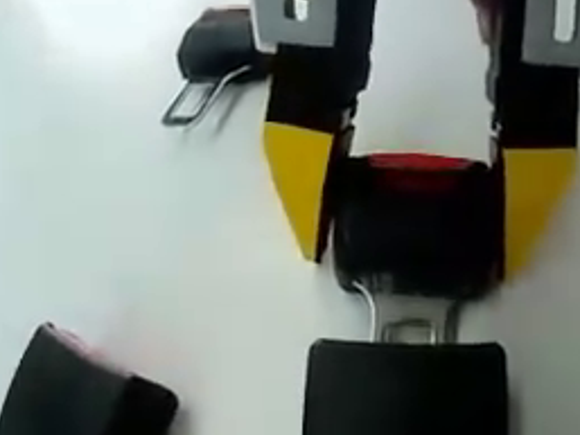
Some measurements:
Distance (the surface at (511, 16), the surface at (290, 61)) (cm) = 6.2
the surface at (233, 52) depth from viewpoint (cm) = 22.9
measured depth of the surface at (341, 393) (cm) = 10.1
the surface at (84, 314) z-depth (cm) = 17.4
